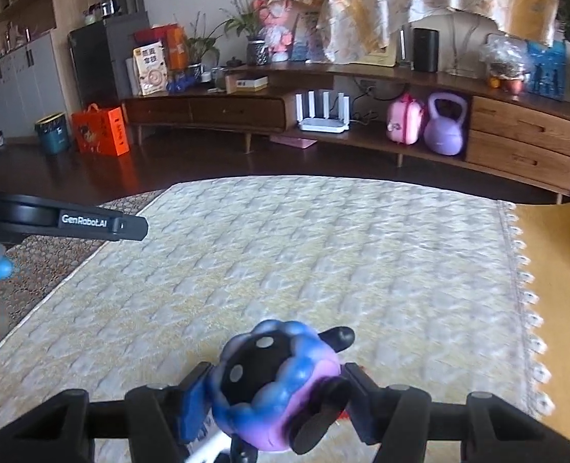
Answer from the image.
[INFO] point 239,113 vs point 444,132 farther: Point 239,113
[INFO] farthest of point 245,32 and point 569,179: Point 245,32
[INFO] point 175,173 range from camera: 1.89 m
